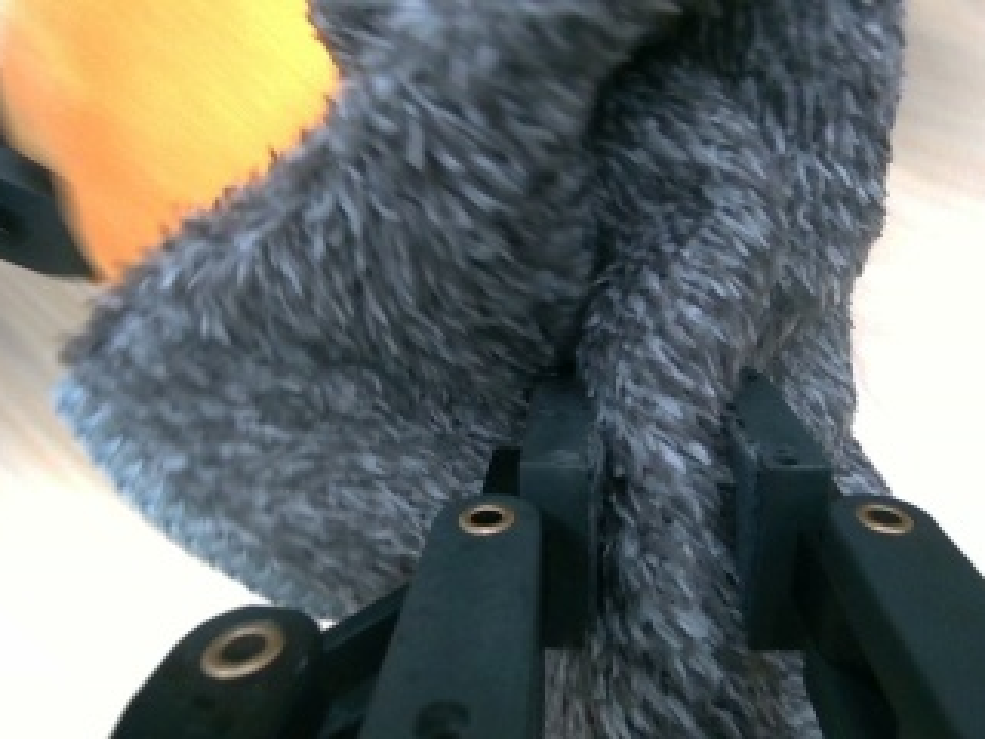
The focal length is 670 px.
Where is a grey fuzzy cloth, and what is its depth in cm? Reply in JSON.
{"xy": [577, 192], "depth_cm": 8.8}
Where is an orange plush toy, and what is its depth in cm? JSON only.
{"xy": [155, 90], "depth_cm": 10.2}
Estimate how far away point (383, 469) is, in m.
0.097
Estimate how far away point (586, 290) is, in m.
0.094
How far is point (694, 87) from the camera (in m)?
0.092
